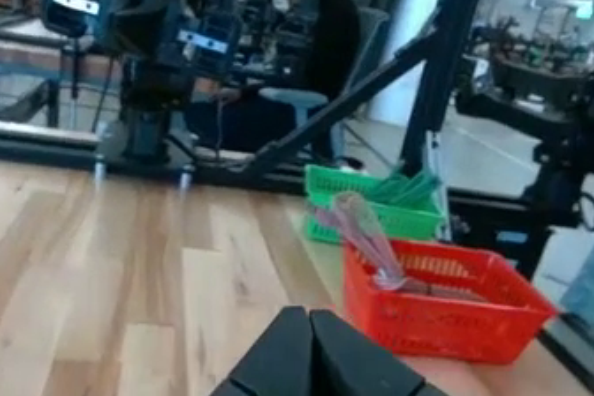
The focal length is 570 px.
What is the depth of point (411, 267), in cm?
53.3
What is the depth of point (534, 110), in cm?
85.9
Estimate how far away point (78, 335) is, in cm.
40.8
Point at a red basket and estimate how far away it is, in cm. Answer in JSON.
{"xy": [472, 329], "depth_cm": 44.5}
